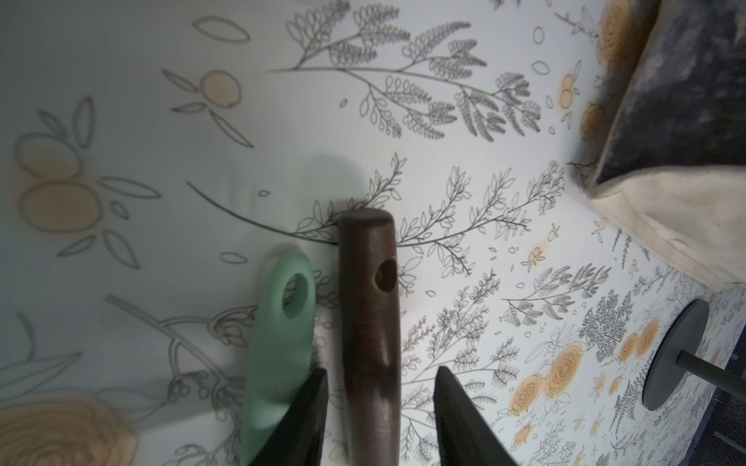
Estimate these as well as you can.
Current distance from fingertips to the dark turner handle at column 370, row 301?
approx. 3.5 cm
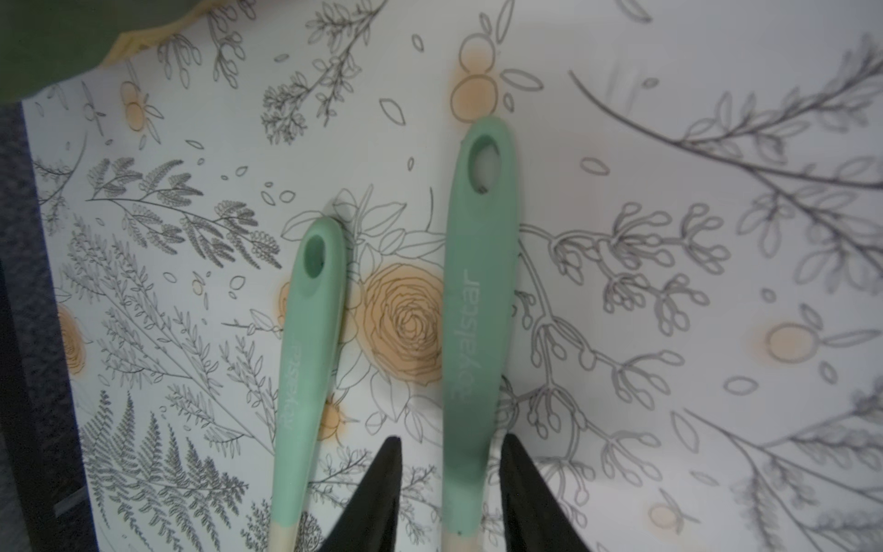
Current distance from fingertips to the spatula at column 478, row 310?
approx. 4.3 cm
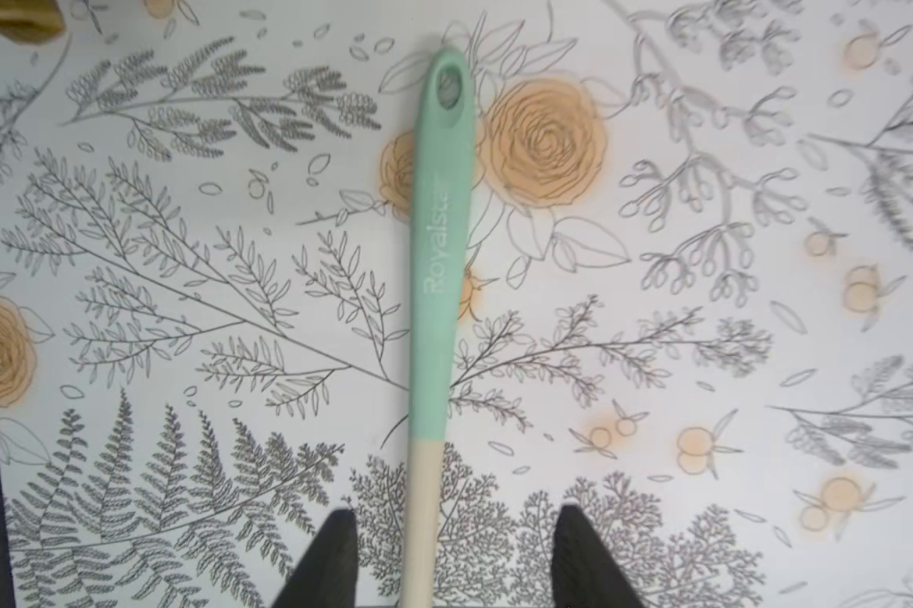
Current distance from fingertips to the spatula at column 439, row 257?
approx. 8.3 cm
